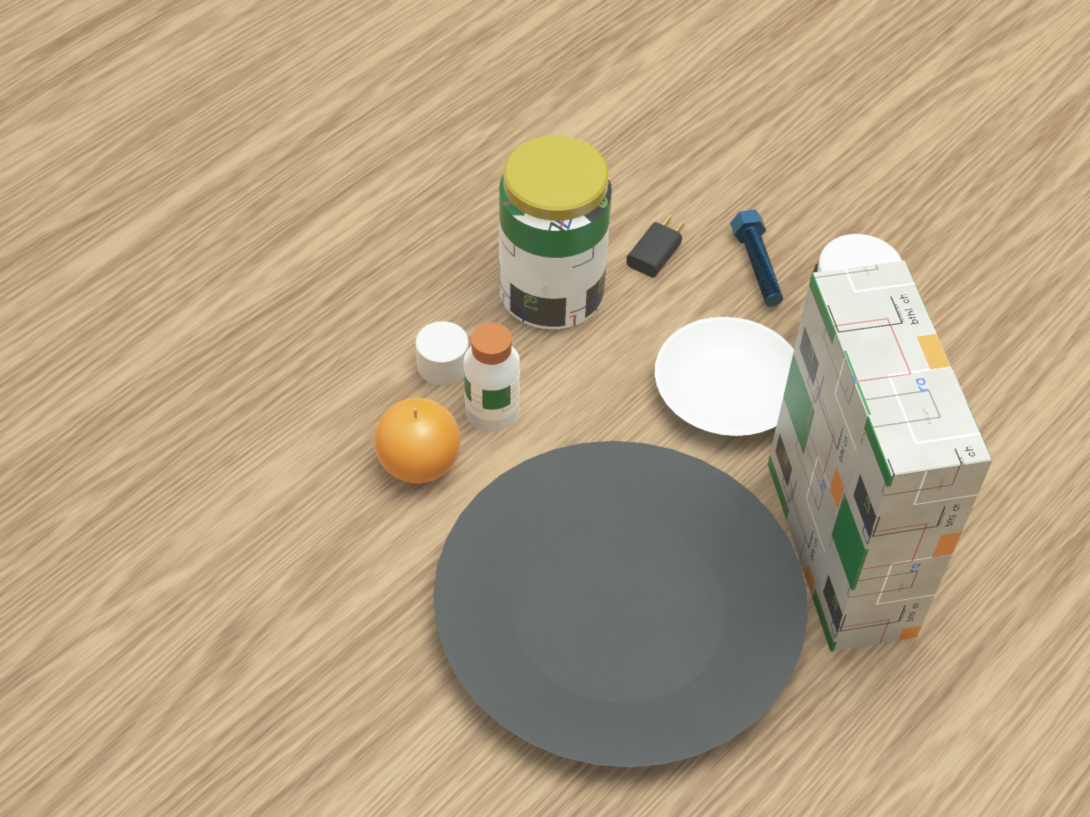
> Taking the box at 873,454 as the closer one, how much farther is the bolt at 759,259 in centimetres?
About 35 cm
> Taking the surface at 801,419 as the closer one, how much farther is the plug at 655,248 in centimetres?
About 22 cm
> Depth difference? the surface at 100,221 vs. the surface at 470,558. Measure in centimetres.
About 21 cm
> Which of the two, the surface at 611,159 or the surface at 747,522, is further from the camera?
The surface at 611,159
> For this image, determine the depth of the cylinder at 441,352. Measure in centimetres.
About 125 cm
> Please tell me the depth of the surface at 88,510 as seen from the camera. Measure in centimetres.
About 119 cm
> What's the depth to the surface at 781,508 in centimetres?
About 121 cm
